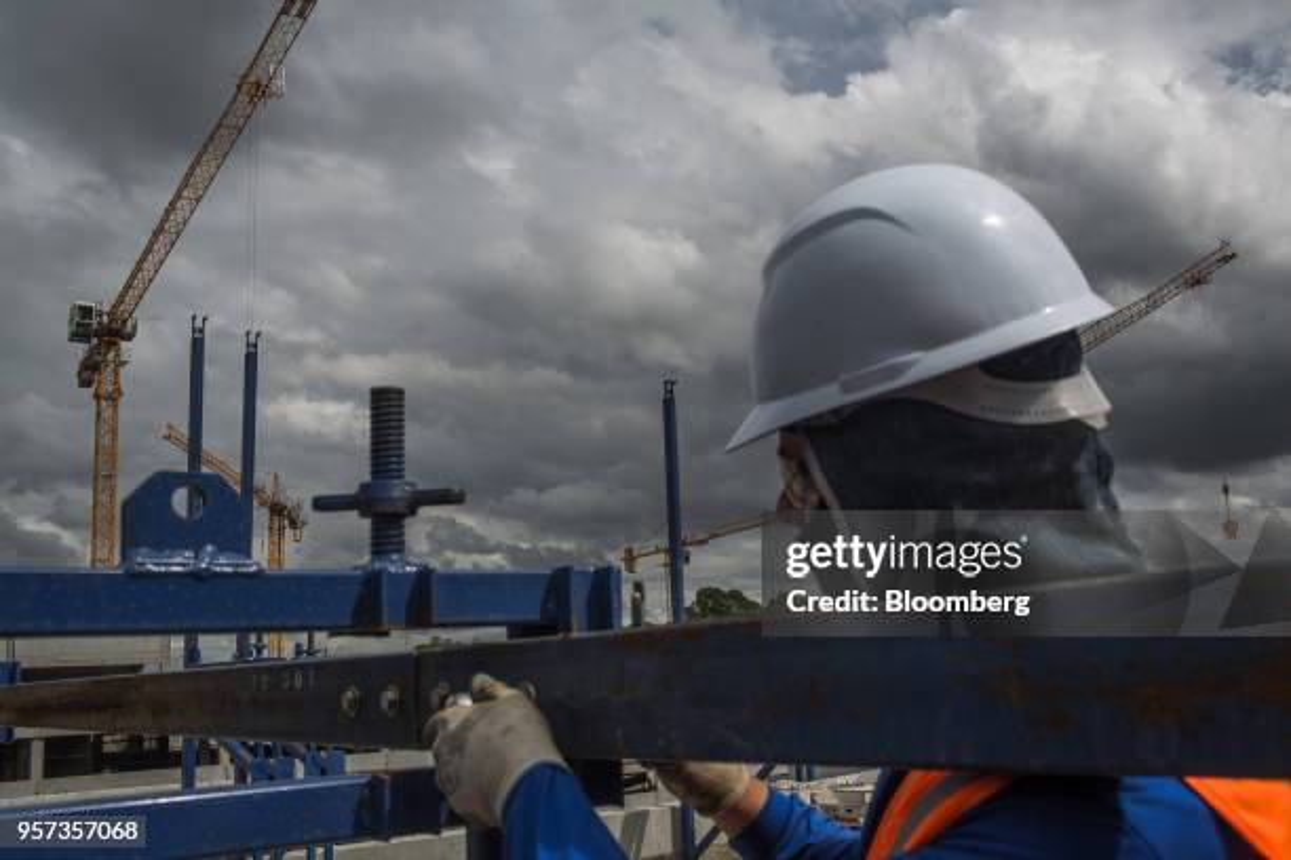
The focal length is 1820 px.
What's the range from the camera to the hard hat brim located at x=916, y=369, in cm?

about 118.0 centimetres

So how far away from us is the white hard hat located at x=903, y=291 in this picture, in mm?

about 1216 millimetres

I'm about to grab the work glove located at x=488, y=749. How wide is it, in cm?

about 9.4 centimetres

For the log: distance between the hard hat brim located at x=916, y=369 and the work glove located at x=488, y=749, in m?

about 0.368 metres

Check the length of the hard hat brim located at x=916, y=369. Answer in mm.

about 267 millimetres

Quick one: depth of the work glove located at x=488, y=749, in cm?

about 116.5 centimetres

